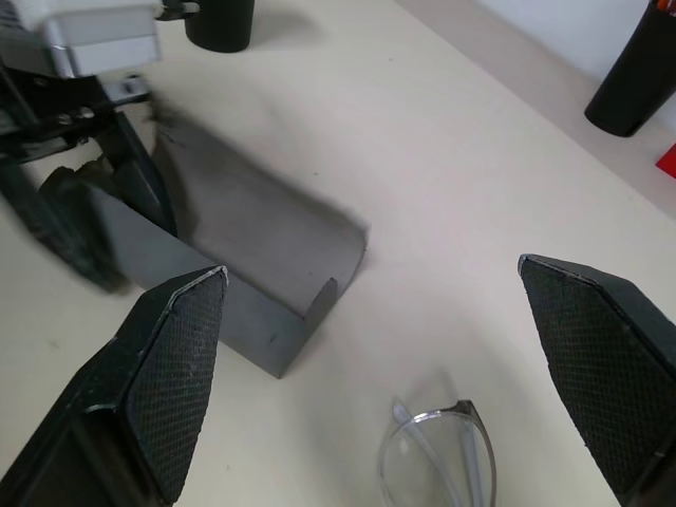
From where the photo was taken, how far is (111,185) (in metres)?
0.210

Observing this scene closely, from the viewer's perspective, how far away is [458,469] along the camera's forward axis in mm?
183

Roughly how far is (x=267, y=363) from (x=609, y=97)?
476 millimetres

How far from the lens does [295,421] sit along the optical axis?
18.3 centimetres

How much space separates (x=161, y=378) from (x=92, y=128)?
172mm

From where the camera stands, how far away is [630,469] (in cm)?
6.5

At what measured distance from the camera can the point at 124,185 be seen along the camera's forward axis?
0.690 ft

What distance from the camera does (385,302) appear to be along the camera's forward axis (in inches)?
9.25

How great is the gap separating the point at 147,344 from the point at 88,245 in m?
0.152

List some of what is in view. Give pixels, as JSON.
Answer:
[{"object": "glasses", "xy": [444, 458]}]

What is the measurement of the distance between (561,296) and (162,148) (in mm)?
236

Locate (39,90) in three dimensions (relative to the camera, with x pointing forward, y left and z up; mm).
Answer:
(163, 116, 64)

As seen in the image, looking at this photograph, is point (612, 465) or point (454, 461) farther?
point (454, 461)

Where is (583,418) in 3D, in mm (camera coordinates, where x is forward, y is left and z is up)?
(77, -47, -31)

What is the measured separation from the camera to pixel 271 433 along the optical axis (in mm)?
178

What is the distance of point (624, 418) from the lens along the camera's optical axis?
66 millimetres

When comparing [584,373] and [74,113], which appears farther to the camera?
[74,113]

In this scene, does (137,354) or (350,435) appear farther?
(350,435)
